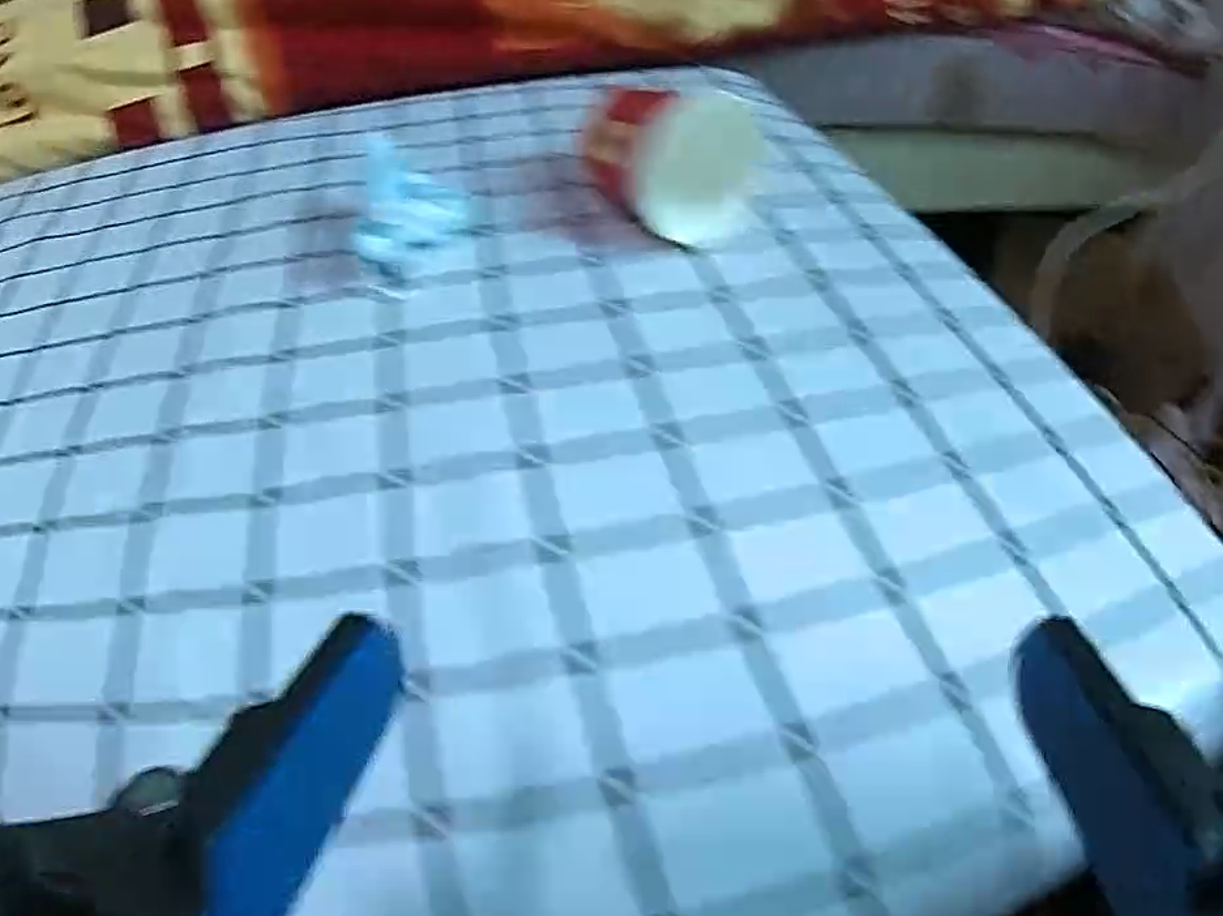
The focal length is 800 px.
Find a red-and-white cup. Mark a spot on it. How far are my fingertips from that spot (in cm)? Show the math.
Where the fingertips would meet: at (695, 610), depth ≈ 13.1 cm
Red-and-white cup: at (674, 157), depth ≈ 33.4 cm
Ahead = object depth - fingertip depth = 33.4 - 13.1 = 20.3 cm
Right of the fingertips ≈ -1.0 cm
Down from the fingertips ≈ -14.1 cm
Total distance = √(ahead² + right² + down²) = √(20.3² + (-1.0)² + (-14.1)²) = 24.7 cm
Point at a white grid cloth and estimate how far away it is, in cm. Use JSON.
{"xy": [37, 469], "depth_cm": 22.5}
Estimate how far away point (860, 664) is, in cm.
20.3
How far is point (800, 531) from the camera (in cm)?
23.9
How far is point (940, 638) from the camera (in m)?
0.21
